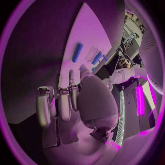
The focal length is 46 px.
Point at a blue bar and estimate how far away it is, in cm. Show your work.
Location: (78, 52)
Endpoints: (73, 62), (81, 43)
Size in pixels = √((81 − 73)² + (62 − 43)²) = 21 px
Real size ≈ 4.9 cm
Depth = focal length × real size / size in pixels = 46 × 4.9 / 21 = 10.7 cm
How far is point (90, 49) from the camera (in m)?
0.16
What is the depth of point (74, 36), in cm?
8.4
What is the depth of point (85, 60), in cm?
19.9
